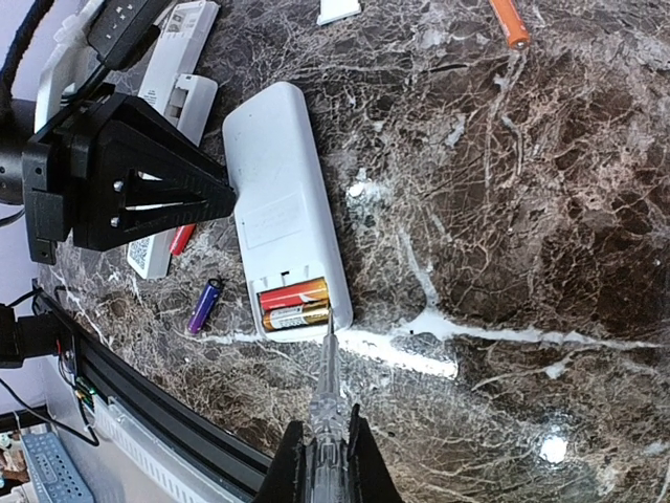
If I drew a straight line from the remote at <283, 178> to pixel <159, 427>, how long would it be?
26.2 cm
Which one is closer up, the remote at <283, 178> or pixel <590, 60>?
pixel <590, 60>
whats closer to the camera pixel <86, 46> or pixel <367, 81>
pixel <86, 46>
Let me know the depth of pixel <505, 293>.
13.3 cm
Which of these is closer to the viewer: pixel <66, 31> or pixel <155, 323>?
pixel <66, 31>
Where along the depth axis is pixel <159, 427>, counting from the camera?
28.1 cm
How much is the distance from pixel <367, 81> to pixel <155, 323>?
24.0 cm
